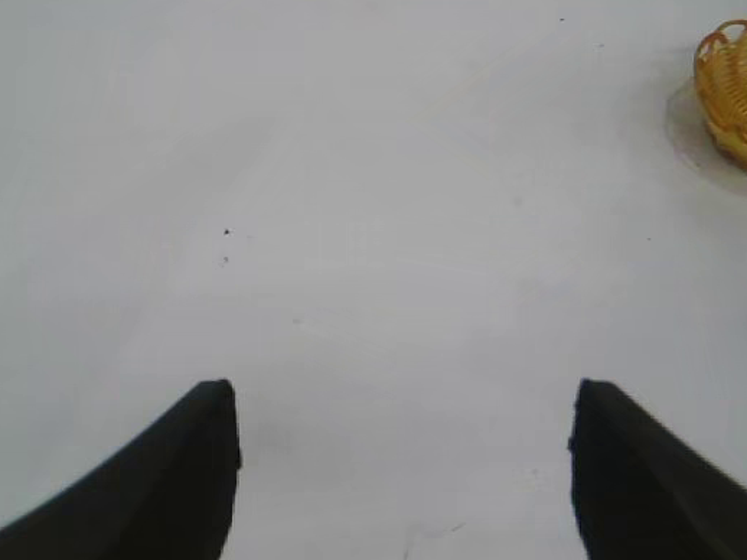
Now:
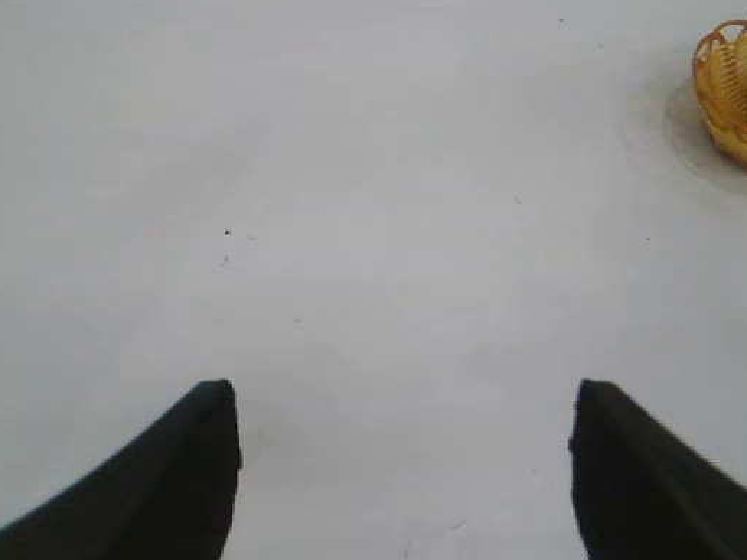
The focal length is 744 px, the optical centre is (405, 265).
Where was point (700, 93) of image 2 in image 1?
[701, 92]
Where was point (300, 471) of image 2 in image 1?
[299, 471]
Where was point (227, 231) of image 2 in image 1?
[226, 231]
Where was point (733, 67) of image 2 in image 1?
[734, 66]
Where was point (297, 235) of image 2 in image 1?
[297, 235]
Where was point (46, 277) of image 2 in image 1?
[44, 276]
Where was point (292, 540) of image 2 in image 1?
[290, 541]
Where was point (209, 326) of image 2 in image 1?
[208, 326]
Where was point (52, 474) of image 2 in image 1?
[49, 474]
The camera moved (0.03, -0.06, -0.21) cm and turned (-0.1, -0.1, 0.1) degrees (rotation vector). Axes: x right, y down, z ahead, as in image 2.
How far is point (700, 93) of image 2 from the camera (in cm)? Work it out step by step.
Match in image 1: (701, 92)
Lens distortion: small
Without the rotation = (701, 92) rotated by (0.1, 0.1, -0.1) degrees = (702, 90)
Parallax in y = 90 - 93 = -3 px, too small to triangulate
Estimated depth ≈ 44.6 cm
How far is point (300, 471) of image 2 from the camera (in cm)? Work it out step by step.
Match in image 1: (299, 471)
Lens distortion: small
Without the rotation = (299, 471) rotated by (0.1, 0.1, -0.1) degrees = (301, 470)
Parallax in x = 301 - 300 = 1 px, too small to triangulate
Estimated depth ≈ 35.0 cm
